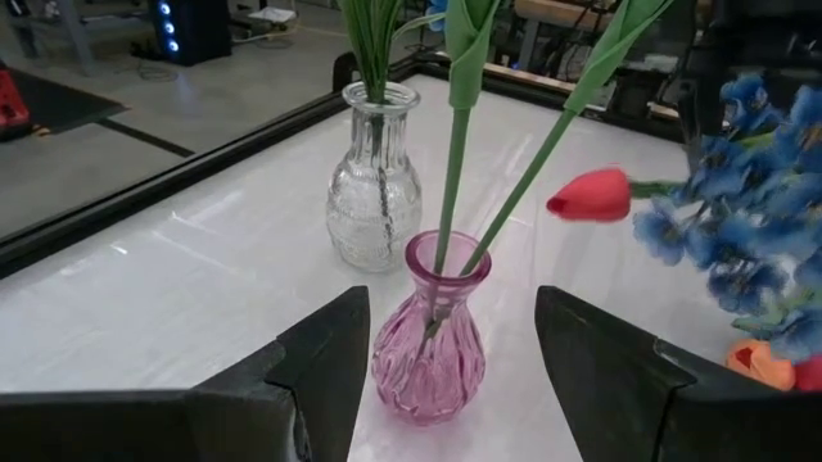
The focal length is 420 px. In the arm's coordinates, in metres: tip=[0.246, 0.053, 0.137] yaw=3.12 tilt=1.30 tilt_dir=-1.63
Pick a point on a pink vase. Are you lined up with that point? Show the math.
Pink vase: pixel (429, 357)
Going straight down, the gripper lands: below the image
Gap right in the image ≈ 0.008 m
Gap up in the image ≈ 0.050 m
Image right, in the arm's axes = (cos(yaw), sin(yaw)) = (cos(3.12), sin(3.12)) = (-1.000, 0.022)
Image up, in the arm's axes = (-sin(yaw), cos(yaw)) = (-0.022, -1.000)
Move = gap right * image right + gap up * image up = 0.008 * (-1.000, 0.022) + 0.050 * (-0.022, -1.000) = (-0.009, -0.050) m
New position = tip + move = (0.246, 0.053) + (-0.009, -0.050) = (0.237, 0.003) m
Length of the move = sqrt((-0.009)^2 + (-0.050)^2) = 0.051 m
Lined up (within 0.02 m)? 0.051 >= 0.02, so no
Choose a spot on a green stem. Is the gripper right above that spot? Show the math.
Green stem: pixel (567, 117)
Going straight down, the gripper lands: below the image
Gap right in the image ≈ 0.039 m
Gap up in the image ≈ 0.063 m
Image right, in the arm's axes = (cos(yaw), sin(yaw)) = (cos(3.12), sin(3.12)) = (-1.000, 0.022)
Image up, in the arm's axes = (-sin(yaw), cos(yaw)) = (-0.022, -1.000)
Move = gap right * image right + gap up * image up = 0.039 * (-1.000, 0.022) + 0.063 * (-0.022, -1.000) = (-0.040, -0.062) m
New position = tip + move = (0.246, 0.053) + (-0.040, -0.062) = (0.206, -0.009) m
Length of the move = sqrt((-0.040)^2 + (-0.062)^2) = 0.074 m
Lined up (within 0.02 m)? 0.074 >= 0.02, so no
